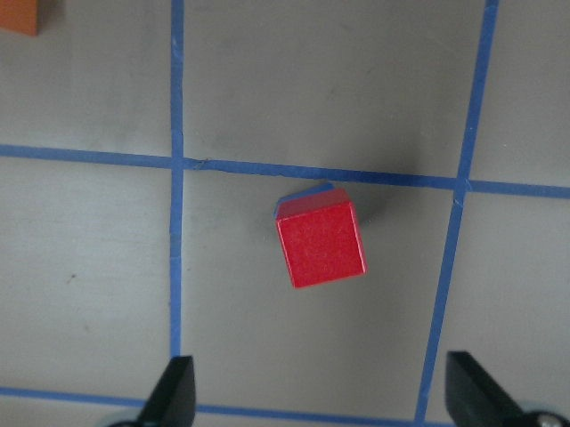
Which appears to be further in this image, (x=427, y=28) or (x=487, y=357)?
(x=487, y=357)

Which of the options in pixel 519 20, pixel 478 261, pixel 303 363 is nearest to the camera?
pixel 519 20

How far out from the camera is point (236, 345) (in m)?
0.383

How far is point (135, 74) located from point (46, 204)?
137mm

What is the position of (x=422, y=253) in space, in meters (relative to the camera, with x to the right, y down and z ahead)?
(0.117, 0.034, 0.356)

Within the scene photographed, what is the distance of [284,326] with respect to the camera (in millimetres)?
377

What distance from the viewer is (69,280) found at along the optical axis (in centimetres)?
37.2

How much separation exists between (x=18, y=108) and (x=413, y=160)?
326 millimetres

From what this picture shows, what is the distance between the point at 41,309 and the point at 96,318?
0.169 ft

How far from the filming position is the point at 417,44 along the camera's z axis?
31.6 cm

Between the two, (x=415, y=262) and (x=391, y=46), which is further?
(x=415, y=262)

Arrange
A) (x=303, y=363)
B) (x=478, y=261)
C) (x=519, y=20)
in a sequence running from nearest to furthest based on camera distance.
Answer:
1. (x=519, y=20)
2. (x=478, y=261)
3. (x=303, y=363)

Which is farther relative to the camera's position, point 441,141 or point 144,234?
point 144,234

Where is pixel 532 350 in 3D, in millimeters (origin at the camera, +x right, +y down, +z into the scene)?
(223, 124, 375)

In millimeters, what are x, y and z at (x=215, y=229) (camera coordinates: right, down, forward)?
(-62, 13, 357)

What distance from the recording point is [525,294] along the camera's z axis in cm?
36.3

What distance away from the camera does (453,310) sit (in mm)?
368

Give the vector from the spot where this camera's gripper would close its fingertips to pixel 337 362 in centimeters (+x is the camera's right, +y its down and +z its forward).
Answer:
(3.5, 8.1, 22.4)

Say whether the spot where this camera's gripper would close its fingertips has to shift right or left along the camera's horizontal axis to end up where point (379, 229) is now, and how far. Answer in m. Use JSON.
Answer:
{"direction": "right", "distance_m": 0.067}

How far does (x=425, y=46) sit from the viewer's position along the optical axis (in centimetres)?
31.7

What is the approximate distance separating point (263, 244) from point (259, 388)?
0.473 feet

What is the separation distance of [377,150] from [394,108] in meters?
0.036

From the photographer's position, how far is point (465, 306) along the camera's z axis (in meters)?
0.367

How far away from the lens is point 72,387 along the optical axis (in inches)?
15.72

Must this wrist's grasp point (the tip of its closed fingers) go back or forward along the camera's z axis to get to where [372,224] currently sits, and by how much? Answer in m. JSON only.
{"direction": "forward", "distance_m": 0.191}

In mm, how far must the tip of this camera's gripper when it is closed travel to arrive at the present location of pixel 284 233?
111

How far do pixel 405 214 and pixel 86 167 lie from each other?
0.270 meters
